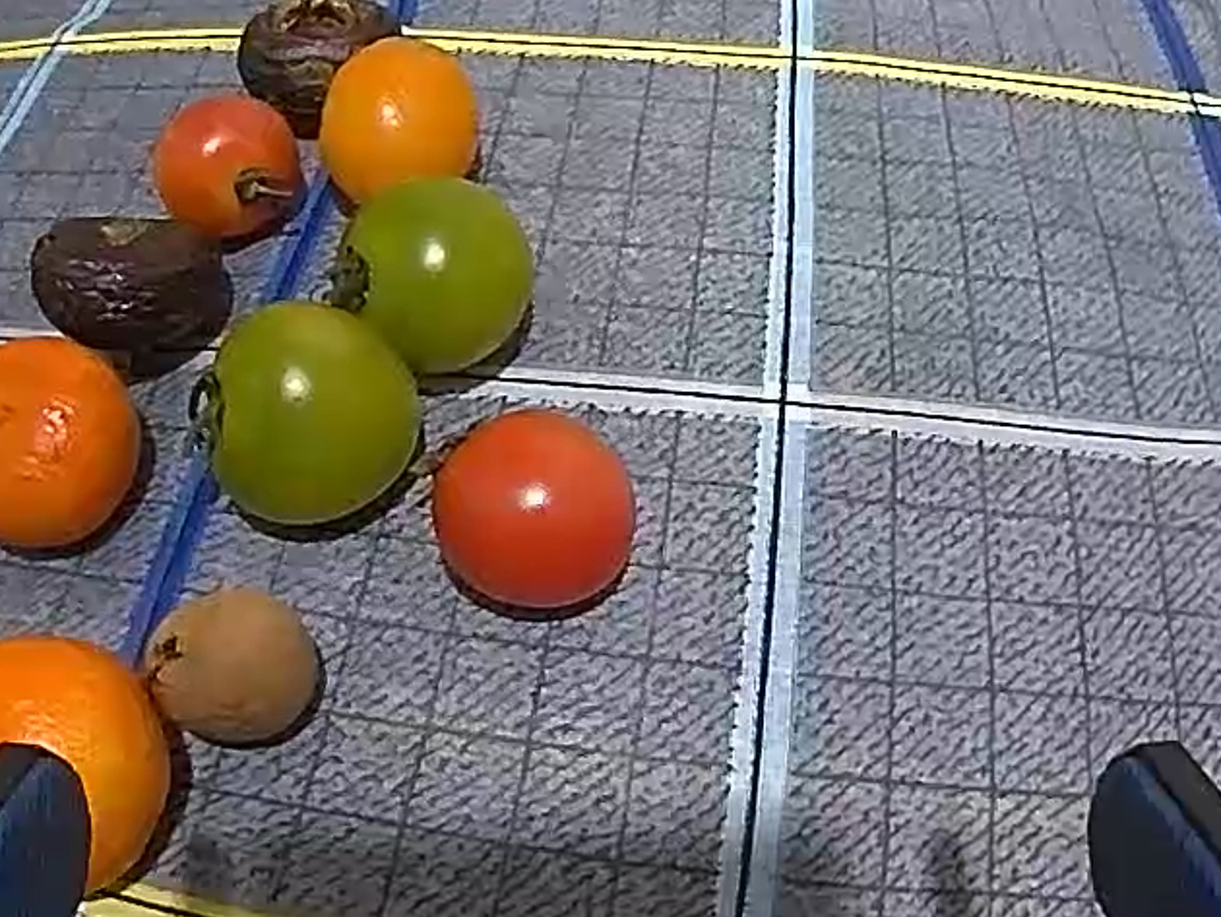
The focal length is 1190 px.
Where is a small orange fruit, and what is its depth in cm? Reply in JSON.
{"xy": [400, 115], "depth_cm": 23.5}
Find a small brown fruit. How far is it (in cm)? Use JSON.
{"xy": [235, 662], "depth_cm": 16.7}
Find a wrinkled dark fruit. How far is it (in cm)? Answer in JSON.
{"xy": [134, 284], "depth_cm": 21.2}
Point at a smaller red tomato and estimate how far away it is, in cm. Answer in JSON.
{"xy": [225, 163], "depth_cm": 23.6}
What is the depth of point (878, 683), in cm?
18.1
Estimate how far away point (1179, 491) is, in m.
0.198
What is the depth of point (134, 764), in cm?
15.5
